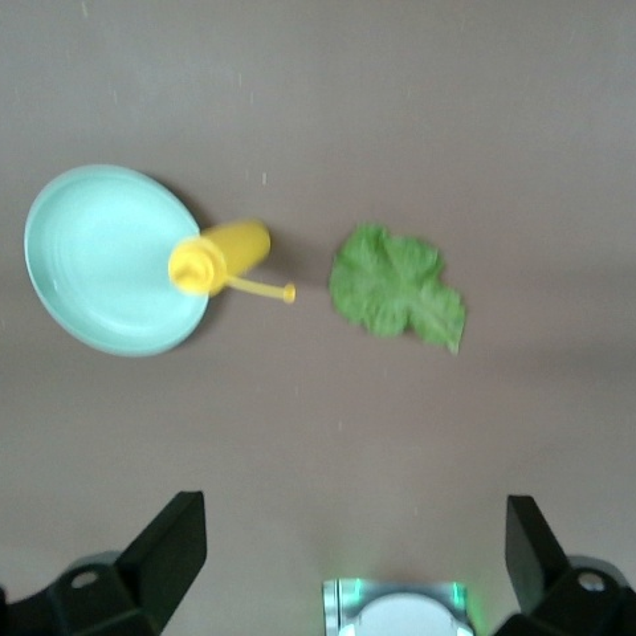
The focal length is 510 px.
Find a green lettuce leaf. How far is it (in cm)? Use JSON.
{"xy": [394, 281], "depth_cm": 54.3}
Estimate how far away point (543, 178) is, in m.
0.52
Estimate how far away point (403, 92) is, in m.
0.49
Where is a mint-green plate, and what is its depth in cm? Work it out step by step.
Pixel: (100, 264)
Opposite edges: (101, 165), (126, 355)
Size in pixels = sqrt((126 - 101)^2 + (355 - 165)^2) = 192 px
Physical size ≈ 20.4 cm
Distance = focal length * physical size / size in pixels = 510 * 20.4 / 192 = 54.2 cm
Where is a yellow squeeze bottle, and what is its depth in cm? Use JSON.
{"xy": [220, 256], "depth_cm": 41.4}
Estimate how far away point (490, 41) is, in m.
0.48
